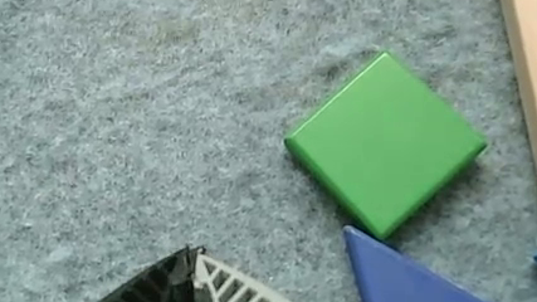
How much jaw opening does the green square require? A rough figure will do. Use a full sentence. The green square measures 36 mm across.
